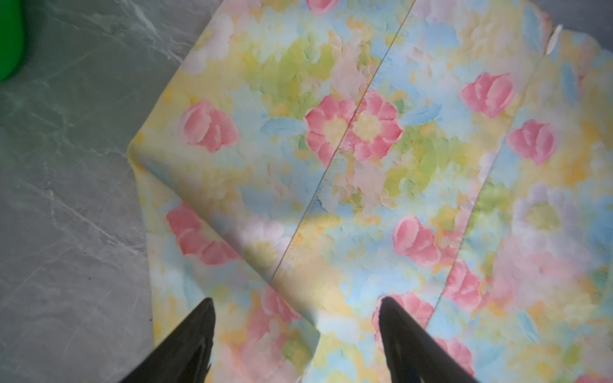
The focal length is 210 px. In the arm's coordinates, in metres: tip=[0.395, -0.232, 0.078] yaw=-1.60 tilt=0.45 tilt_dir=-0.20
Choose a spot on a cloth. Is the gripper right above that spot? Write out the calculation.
Cloth: pixel (369, 150)
Going straight down, the gripper lands at: (293, 259)
Offset right in the image ~ 0.056 m
Offset up in the image ~ 0.074 m
Image right, in the arm's axes = (cos(yaw), sin(yaw)) = (cos(-1.60), sin(-1.60)) = (-0.029, -1.000)
Image up, in the arm's axes = (-sin(yaw), cos(yaw)) = (1.000, -0.029)
Move = offset right * image right + offset up * image up = 0.056 * (-0.029, -1.000) + 0.074 * (1.000, -0.029) = (0.072, -0.058) m
Target = tip + move = (0.395, -0.232) + (0.072, -0.058) = (0.467, -0.290) m
Length of the move = sqrt(0.072**2 + (-0.058)**2) = 0.092 m
Lined up (within 0.02 m)? 0.092 >= 0.02, so no
